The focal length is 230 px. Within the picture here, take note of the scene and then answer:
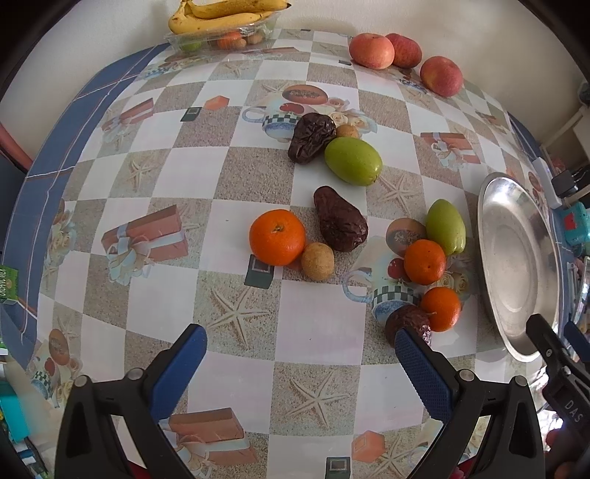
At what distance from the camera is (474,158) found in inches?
8.67

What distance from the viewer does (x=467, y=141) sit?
22.4 centimetres

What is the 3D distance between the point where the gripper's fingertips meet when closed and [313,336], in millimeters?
40

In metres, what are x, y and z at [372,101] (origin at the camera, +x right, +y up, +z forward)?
(0.092, 0.198, 0.222)

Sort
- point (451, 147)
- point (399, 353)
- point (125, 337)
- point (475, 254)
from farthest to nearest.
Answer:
point (451, 147), point (475, 254), point (125, 337), point (399, 353)

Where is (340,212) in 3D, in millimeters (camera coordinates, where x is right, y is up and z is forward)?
(29, 33, 155)

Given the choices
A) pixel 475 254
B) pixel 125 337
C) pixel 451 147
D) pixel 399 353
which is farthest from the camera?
pixel 451 147

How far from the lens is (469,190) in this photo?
0.210m

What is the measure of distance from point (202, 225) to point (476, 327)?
0.279 meters

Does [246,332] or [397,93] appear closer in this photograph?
[246,332]

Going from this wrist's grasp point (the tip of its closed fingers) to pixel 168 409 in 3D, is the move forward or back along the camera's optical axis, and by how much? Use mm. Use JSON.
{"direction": "back", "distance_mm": 72}

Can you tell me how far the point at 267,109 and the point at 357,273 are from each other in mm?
195

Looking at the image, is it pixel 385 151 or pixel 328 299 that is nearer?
pixel 328 299

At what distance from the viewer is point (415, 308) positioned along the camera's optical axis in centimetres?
14.8

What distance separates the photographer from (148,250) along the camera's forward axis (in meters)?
0.166

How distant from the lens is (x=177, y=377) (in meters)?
0.071

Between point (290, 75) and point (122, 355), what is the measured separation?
0.368 m

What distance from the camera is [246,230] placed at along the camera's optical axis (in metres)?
0.177

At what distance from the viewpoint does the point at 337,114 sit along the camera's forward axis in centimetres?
21.4

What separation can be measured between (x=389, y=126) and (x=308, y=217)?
160 mm

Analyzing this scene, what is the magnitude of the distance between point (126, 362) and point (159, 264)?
0.096 m

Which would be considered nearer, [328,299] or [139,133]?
[328,299]

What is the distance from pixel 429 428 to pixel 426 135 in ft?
1.062

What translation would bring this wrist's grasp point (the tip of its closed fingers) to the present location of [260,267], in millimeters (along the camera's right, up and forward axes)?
(-29, 29, 40)

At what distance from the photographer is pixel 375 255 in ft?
0.593

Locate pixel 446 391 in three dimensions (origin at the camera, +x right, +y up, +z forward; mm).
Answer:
(51, -46, 56)

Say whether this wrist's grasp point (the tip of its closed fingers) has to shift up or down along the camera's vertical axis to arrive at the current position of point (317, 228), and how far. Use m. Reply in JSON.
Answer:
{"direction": "up", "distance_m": 0.059}
